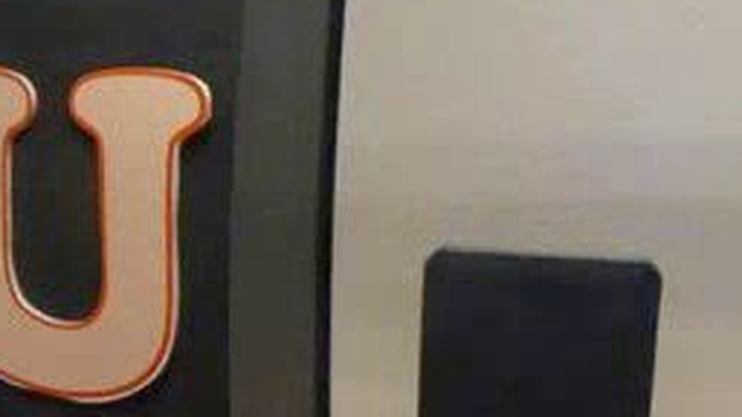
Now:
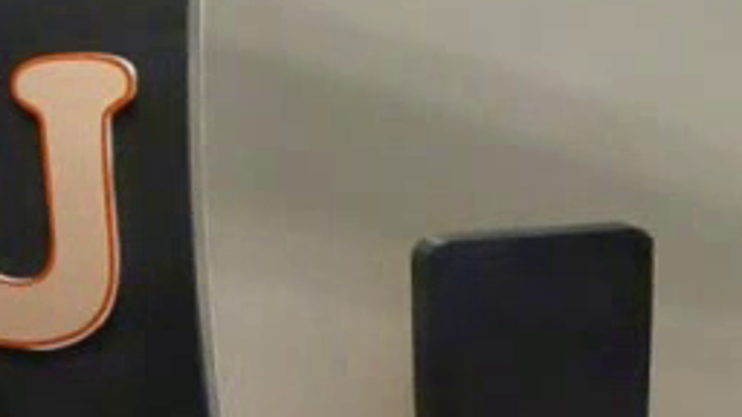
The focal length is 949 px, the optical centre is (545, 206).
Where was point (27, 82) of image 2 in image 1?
[87, 98]
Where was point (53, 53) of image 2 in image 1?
[118, 67]
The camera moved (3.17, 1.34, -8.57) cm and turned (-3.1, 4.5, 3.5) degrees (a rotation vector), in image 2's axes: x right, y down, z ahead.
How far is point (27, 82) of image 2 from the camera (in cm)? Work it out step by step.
Match in image 1: (87, 98)
Lens distortion: too large to triangulate
Depth ≈ 70.4 cm
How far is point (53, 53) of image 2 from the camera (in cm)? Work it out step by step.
Match in image 1: (118, 67)
Lens distortion: too large to triangulate
Depth ≈ 71.0 cm
